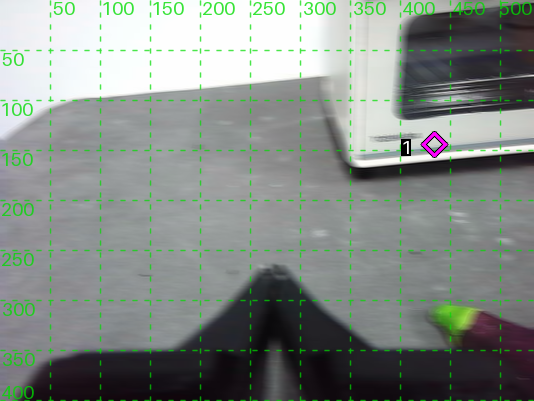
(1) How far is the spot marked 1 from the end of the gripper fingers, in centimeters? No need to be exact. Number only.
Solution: 29
